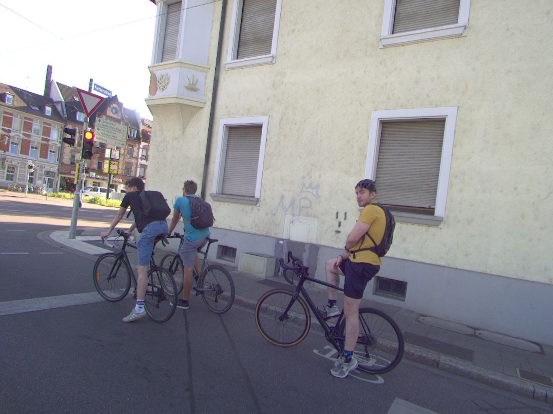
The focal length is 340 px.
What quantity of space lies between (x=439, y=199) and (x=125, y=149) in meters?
9.45

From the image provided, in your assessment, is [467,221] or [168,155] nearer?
[467,221]

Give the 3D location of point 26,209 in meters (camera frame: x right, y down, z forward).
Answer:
(-12.94, 0.16, 17.74)

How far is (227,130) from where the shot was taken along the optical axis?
8983mm

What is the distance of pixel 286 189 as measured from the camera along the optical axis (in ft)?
25.6

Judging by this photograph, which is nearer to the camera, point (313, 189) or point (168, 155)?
point (313, 189)

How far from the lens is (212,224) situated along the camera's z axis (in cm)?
502

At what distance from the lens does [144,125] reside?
229ft

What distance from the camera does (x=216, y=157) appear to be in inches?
352

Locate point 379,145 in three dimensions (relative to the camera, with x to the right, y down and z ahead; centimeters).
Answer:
(208, -120, 687)

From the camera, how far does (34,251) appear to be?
25.6 feet

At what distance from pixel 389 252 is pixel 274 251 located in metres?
4.47

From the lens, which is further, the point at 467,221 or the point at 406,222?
the point at 406,222

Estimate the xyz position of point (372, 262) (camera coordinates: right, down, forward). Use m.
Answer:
(0.97, 0.54, 3.41)

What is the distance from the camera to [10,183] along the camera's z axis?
49.5m

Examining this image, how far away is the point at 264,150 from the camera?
8152 millimetres

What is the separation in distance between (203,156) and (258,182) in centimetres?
201

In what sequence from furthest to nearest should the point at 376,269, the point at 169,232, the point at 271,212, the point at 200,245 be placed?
the point at 271,212
the point at 200,245
the point at 169,232
the point at 376,269

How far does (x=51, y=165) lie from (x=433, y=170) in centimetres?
6111

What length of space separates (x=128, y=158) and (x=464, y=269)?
222 feet

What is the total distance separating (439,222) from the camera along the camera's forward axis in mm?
5989

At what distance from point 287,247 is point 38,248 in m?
6.00

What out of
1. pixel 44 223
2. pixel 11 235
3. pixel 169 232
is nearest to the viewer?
pixel 169 232
